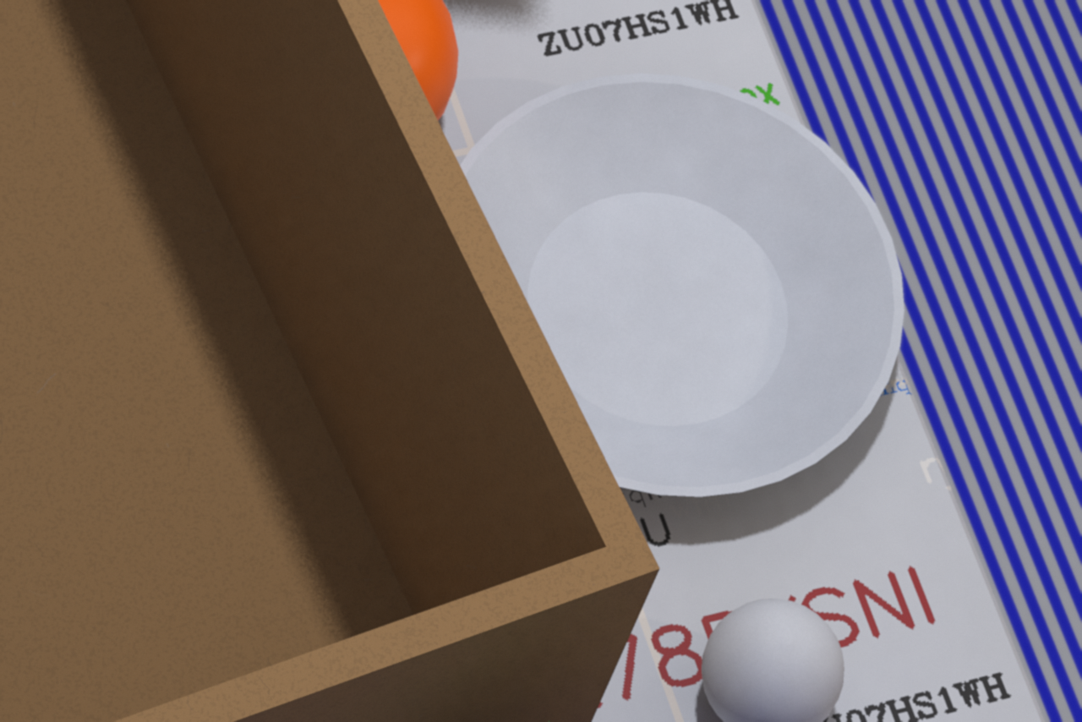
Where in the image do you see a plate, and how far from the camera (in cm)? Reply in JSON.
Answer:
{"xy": [695, 276], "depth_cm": 119.7}

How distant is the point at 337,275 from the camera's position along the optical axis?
109.8 cm

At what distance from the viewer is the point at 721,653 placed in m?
1.111

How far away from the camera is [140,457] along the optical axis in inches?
44.92

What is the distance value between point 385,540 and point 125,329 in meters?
0.100

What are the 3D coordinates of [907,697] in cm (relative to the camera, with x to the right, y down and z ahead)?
(10.4, 9.6, 114.8)

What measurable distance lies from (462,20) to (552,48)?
0.094 feet

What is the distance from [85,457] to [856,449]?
0.226 metres

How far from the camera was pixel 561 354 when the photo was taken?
3.862ft

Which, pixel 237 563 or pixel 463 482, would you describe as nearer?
pixel 463 482

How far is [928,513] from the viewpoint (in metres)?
1.177

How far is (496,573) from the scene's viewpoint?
3.444 ft

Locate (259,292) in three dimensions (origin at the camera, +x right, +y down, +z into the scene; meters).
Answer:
(-0.082, -0.020, 1.172)

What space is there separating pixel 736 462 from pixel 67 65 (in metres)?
0.233

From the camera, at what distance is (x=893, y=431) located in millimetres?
1188

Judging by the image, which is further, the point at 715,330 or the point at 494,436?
the point at 715,330

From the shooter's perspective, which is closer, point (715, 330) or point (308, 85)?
point (308, 85)

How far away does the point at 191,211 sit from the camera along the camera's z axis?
3.873 ft
